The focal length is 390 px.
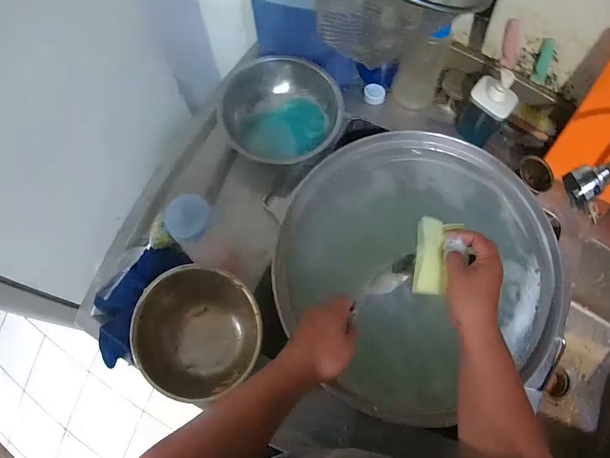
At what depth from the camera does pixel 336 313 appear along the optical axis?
19.33 inches

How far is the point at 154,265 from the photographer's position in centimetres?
56.6

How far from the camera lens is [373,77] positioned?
0.711 m

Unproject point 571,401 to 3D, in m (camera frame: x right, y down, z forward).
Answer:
(0.712, 0.451, 0.778)

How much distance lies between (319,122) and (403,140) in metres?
0.153

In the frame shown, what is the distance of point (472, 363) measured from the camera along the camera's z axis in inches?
15.63

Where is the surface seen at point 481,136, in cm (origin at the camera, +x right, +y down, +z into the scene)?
(33.7, -18.5, 67.9)

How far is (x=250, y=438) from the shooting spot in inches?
13.64

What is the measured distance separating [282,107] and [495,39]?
1.345 ft

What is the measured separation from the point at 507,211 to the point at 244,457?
57.7 centimetres

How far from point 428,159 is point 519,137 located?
0.672 feet

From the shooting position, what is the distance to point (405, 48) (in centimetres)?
63.2

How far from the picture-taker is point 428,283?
0.477 meters

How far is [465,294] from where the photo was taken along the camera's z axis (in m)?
0.428

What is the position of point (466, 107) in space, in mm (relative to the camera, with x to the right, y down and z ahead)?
(300, -235, 664)

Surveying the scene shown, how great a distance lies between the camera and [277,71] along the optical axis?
635 mm

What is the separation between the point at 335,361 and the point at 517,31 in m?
0.602

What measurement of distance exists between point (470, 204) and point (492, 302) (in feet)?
0.900
